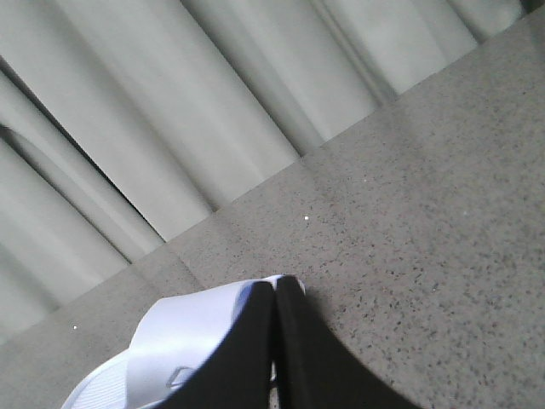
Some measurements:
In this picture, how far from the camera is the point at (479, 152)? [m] 0.351 metres
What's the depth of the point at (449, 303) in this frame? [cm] 24.0 centimetres
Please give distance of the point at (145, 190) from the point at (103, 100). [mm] 145 millimetres
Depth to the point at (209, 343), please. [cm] 27.5 centimetres
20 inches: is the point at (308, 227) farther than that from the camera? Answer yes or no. No
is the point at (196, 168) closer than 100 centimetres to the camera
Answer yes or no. Yes
